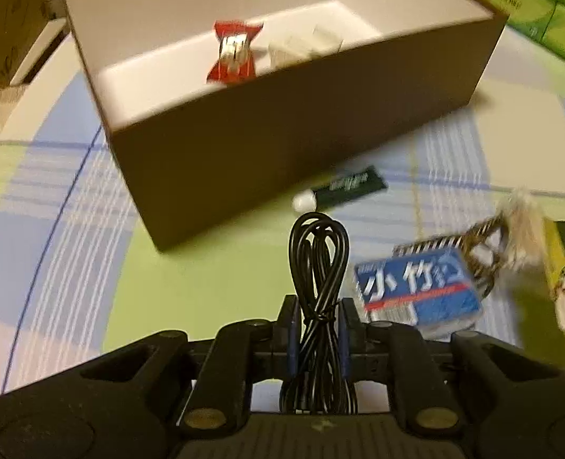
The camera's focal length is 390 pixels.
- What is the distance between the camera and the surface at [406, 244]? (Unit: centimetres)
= 28.6
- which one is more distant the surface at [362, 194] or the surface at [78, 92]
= surface at [78, 92]
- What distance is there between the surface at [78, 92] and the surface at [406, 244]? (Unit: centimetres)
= 35.7
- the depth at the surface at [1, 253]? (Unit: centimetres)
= 26.3
